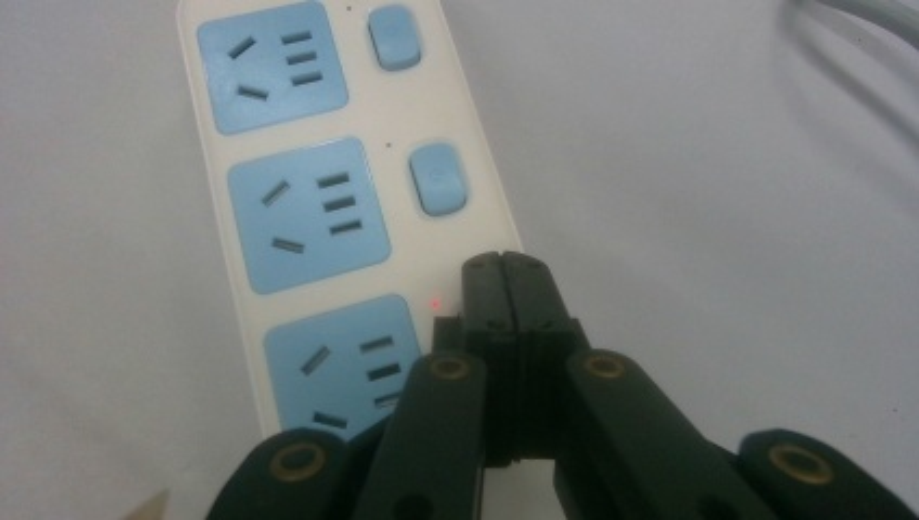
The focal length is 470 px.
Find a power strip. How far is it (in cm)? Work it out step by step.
Location: (358, 193)
Edges: (219, 229), (494, 170)
Size in the image = sqrt((494 - 219)^2 + (229 - 170)^2) = 281 px
True size: about 6.9 cm
Depth = focal length * true size / size in the image = 470 * 6.9 / 281 = 11.5 cm
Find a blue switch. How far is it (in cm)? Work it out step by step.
Location: (393, 33)
Edges: (373, 43), (415, 33)
Size in the image = sqrt((415 - 373)^2 + (43 - 33)^2) = 43 px
True size: about 1.1 cm
Depth = focal length * true size / size in the image = 470 * 1.1 / 43 = 12.0 cm
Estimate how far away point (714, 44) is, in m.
0.166
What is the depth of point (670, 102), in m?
0.160
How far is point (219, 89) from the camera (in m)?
0.120
